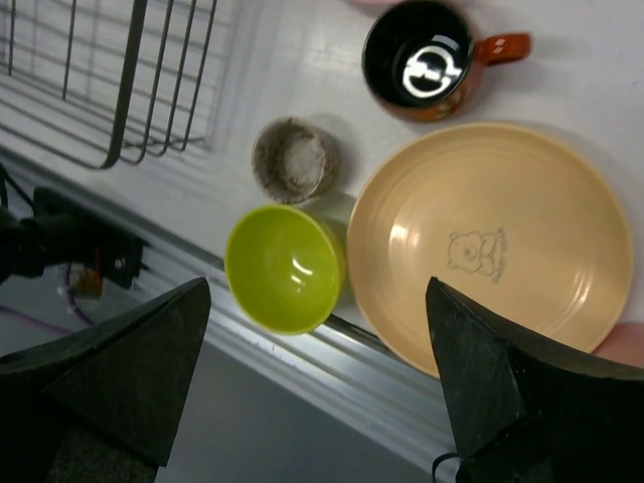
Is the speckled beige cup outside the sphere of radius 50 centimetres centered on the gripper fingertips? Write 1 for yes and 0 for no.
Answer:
0
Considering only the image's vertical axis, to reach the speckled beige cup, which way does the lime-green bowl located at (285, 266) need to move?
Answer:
up
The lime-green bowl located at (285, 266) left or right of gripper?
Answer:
left
